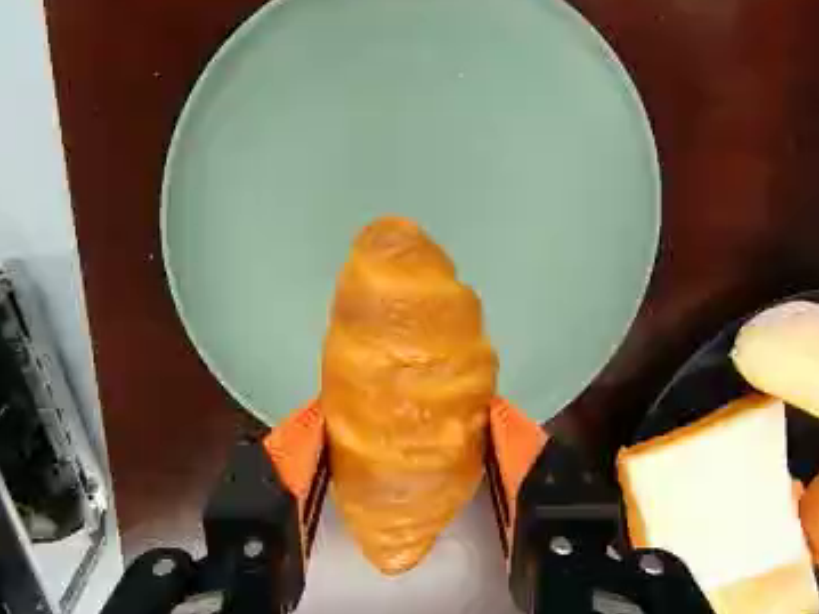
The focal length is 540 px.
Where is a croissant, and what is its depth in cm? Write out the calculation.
Pixel: (409, 366)
Edge pixels: (322, 396), (491, 396)
Size in the image = 491 − 322 = 169 px
True size ≈ 5.1 cm
Distance = focal length × true size ÷ size in the image = 540 × 5.1 ÷ 169 = 16.3 cm
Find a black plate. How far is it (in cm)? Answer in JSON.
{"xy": [708, 380], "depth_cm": 33.7}
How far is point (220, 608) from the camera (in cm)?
11.3
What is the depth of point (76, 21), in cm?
23.7
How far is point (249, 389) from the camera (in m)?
0.286
